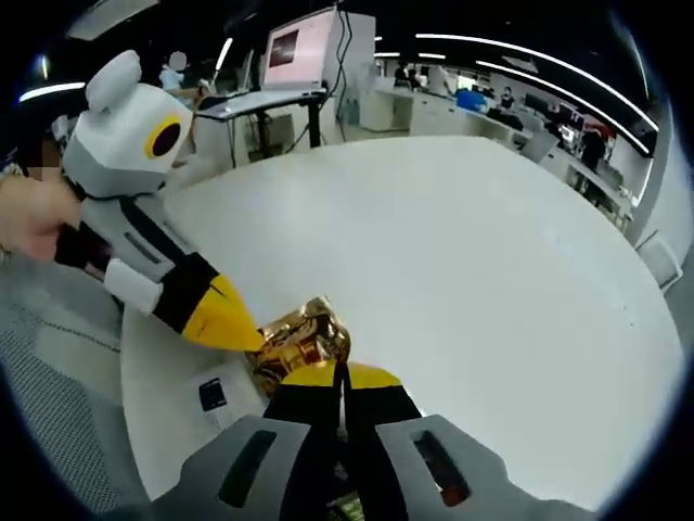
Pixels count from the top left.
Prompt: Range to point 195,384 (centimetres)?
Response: 13.1

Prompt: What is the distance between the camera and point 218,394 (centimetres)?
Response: 12.8

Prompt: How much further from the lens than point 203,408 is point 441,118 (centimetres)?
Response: 189.9

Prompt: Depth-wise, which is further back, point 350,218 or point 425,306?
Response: point 350,218

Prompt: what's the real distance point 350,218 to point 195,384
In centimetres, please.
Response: 24.1

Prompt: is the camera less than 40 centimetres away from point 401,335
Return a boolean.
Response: True

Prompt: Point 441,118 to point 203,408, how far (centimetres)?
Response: 281.2

